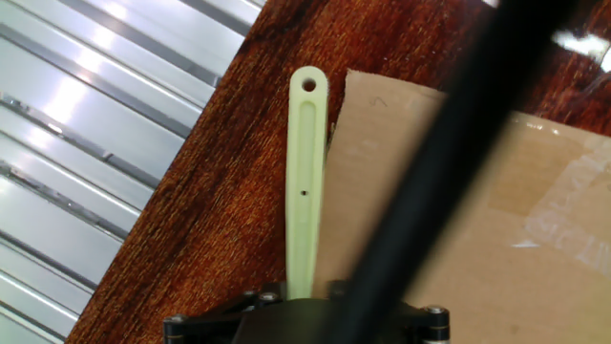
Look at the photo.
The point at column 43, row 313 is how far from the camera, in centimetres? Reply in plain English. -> Somewhere near 28.4 centimeters.
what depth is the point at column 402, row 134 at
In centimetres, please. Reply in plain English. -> The camera is 28.4 centimeters from the point at column 402, row 134.
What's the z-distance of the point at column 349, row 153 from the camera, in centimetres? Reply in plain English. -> Approximately 28.4 centimeters.
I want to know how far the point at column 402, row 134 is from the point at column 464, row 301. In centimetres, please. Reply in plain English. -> Looks like 11.5 centimeters.
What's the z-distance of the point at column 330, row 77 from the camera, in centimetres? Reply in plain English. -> Roughly 28.8 centimeters from the viewpoint.
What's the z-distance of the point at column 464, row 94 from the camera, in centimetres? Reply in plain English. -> I'd say 28.7 centimeters.
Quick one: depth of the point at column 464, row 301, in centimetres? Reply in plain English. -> 28.0 centimeters.
